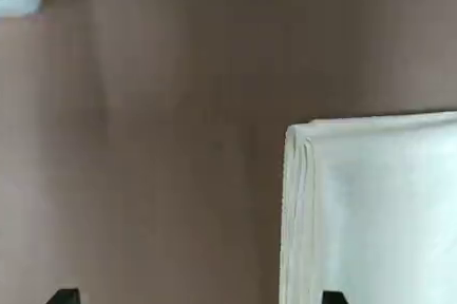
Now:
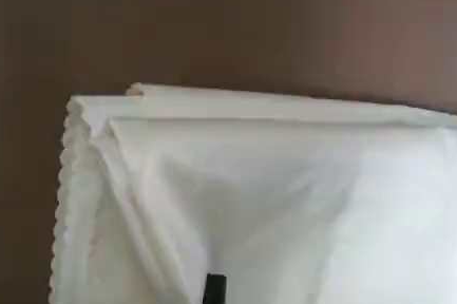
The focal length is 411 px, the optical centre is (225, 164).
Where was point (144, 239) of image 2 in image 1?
[324, 184]
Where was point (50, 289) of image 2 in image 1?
[283, 211]
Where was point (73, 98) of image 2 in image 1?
[289, 126]
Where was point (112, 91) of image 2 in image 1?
[305, 122]
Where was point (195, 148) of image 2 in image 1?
[342, 143]
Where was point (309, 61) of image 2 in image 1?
[392, 94]
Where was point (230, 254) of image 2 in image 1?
[361, 192]
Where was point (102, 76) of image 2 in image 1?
[301, 117]
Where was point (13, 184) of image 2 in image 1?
[269, 165]
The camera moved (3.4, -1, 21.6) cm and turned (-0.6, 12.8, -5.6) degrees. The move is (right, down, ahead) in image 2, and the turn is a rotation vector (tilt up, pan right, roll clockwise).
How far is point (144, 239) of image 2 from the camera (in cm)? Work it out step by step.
Same point in image 1: (324, 184)
Lens distortion: small
Corrected for the turn = (324, 184) rotated by (0.6, -12.8, 5.6) degrees = (228, 184)
Shift in x = 228 − 144 = 84 px
Pixels from centre = 228 − 225 = 3 px
Depth = (focal length × move right − pixels from centre × move ahead) ÷ shift = (411 × 3.4 − 3 × 21.6) ÷ 84 = (1397.4 − 64.8) ÷ 84 = 1332.6 ÷ 84 = 15.9 cm
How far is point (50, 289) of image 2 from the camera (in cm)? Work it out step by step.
Same point in image 1: (283, 211)
Lens distortion: small
Corrected for the turn = (283, 211) rotated by (0.6, -12.8, 5.6) degrees = (186, 207)
Shift in x = 186 − 50 = 136 px
Pixels from centre = 186 − 225 = -39 px
Depth = (focal length × move right − pixels from centre × move ahead) ÷ shift = (411 × 3.4 − (-39) × 21.6) ÷ 136 = (1397.4 − (-842.4)) ÷ 136 = 2239.8 ÷ 136 = 16.5 cm
